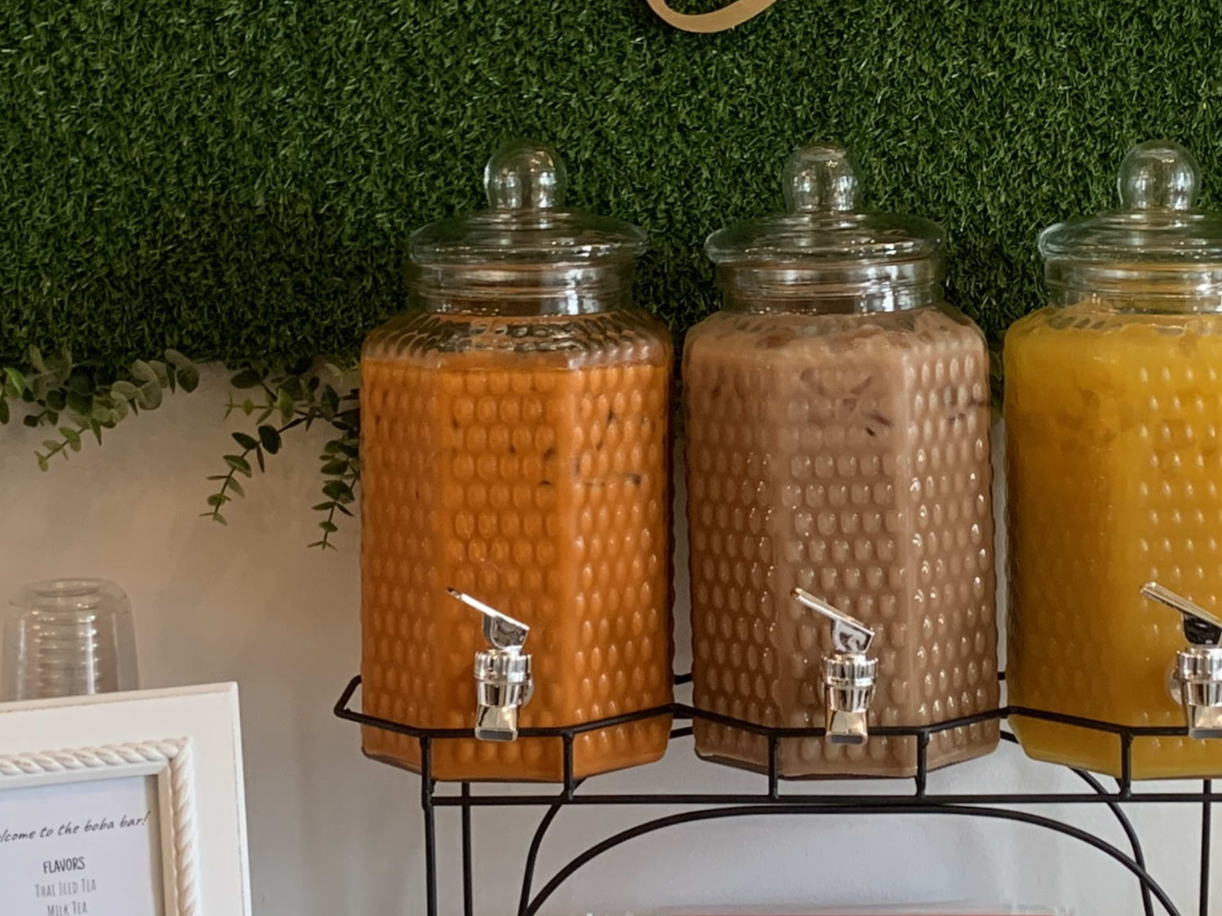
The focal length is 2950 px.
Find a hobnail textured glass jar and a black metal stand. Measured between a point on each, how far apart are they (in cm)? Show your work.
Hobnail textured glass jar: at (836, 490), depth ~ 122.3 cm
Black metal stand: at (854, 797), depth ~ 130.0 cm
Gap in the image plane ~ 14.4 cm
Depth gap = 130.0 - 122.3 = 7.7 cm
Distance = sqrt(gap in the image plane**2 + depth gap**2) = sqrt(14.4**2 + 7.7**2) = 16.3 cm
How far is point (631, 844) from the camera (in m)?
1.423
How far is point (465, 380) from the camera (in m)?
1.221
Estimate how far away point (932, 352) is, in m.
1.235
